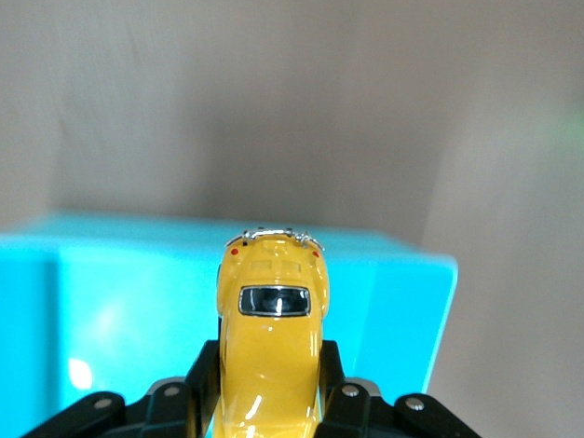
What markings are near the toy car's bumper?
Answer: There are small red dots on either side, like tail lights.
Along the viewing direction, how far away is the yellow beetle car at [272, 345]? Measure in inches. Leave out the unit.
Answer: 5.1
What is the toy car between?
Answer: Jaws
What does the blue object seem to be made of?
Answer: It seems to be made of smooth, shiny plastic.
